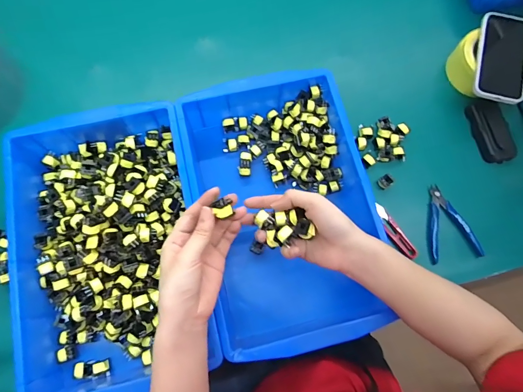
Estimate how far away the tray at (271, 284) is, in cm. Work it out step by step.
Opposite edges: (258, 76), (313, 351)
Real size across the line of sight ≈ 40.3 cm
Size in pixels = √((313 − 258)² + (351 − 76)²) = 280 px
Focal length ≈ 340 px
Depth = focal length × real size ÷ size in pixels = 340 × 40.3 ÷ 280 = 48.9 cm
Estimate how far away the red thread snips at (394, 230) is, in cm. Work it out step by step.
Opposite edges: (375, 203), (416, 257)
Real size across the line of sight ≈ 10.5 cm
Size in pixels = √((416 − 375)² + (257 − 203)²) = 68 px
Depth = focal length × real size ÷ size in pixels = 340 × 10.5 ÷ 68 = 52.5 cm
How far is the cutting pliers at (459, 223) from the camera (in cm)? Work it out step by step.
Opposite edges: (434, 184), (434, 264)
Real size across the line of sight ≈ 12.7 cm
Size in pixels = 264 − 184 = 80 px
Depth = focal length × real size ÷ size in pixels = 340 × 12.7 ÷ 80 = 54.0 cm
